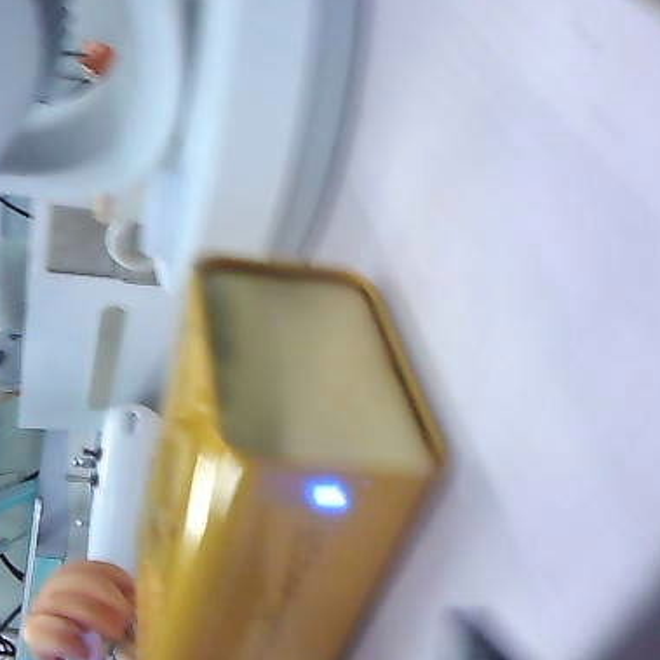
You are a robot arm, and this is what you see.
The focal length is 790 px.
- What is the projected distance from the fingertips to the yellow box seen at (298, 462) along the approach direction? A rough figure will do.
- It's 7 cm.
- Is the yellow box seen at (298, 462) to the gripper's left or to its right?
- I'd say right.
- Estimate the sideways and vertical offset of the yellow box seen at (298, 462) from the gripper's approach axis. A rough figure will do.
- Shift 3 cm to the right and 4 cm down.
